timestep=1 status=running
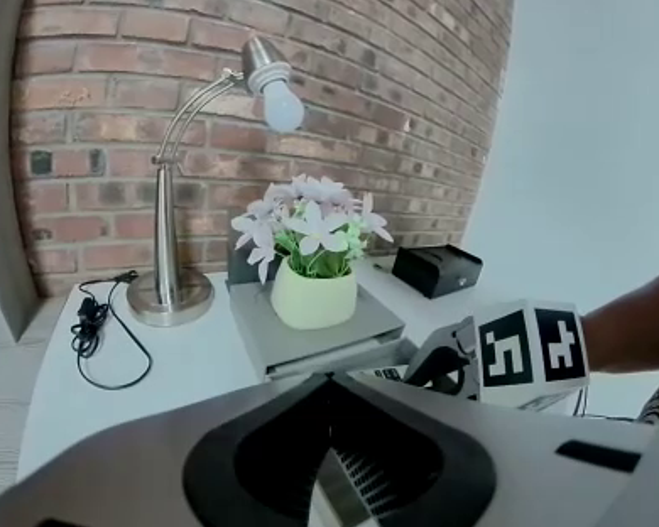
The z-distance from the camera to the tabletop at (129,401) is 233 mm.
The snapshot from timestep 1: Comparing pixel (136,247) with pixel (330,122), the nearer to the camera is pixel (136,247).
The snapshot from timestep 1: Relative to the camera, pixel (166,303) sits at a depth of 372 mm.
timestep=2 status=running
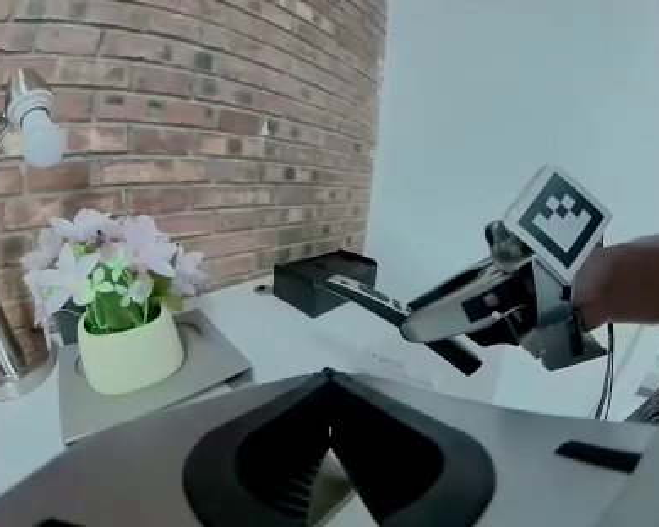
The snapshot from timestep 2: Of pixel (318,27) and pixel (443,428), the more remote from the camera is pixel (318,27).
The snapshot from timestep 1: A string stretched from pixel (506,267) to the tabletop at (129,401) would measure 1189 mm.
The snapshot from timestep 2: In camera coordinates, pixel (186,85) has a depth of 405 mm.
